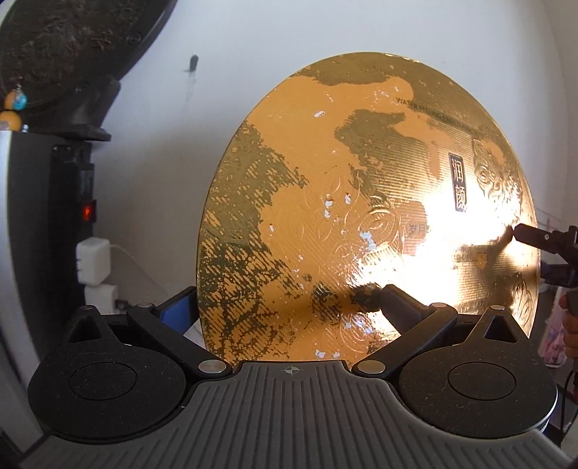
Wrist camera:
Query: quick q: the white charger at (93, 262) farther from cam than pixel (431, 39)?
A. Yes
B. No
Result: B
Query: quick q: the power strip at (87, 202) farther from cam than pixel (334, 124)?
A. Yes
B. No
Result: A
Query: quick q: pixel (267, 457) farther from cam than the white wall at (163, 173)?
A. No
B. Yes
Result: A
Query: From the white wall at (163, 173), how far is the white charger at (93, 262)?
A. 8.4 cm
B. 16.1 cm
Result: B
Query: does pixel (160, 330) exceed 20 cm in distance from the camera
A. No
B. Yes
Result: A
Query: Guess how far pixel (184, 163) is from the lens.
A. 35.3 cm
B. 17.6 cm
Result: A
